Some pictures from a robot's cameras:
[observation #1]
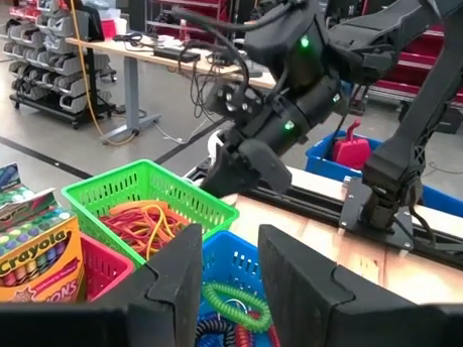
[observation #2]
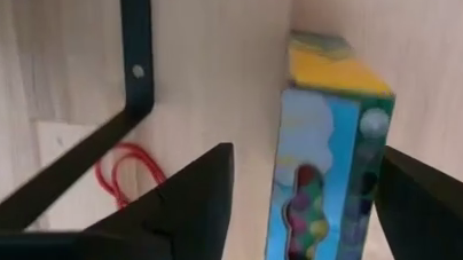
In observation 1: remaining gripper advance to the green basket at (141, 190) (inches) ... 10.4
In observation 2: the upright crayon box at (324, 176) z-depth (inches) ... 3.6
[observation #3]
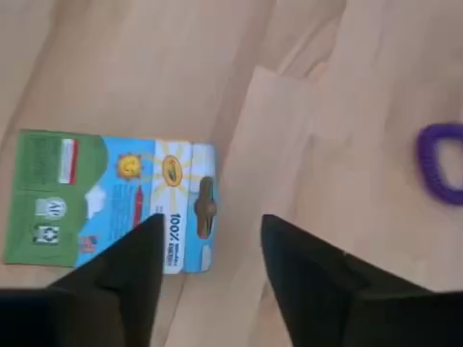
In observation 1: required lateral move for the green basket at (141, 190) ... left
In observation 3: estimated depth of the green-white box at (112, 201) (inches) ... 6.4
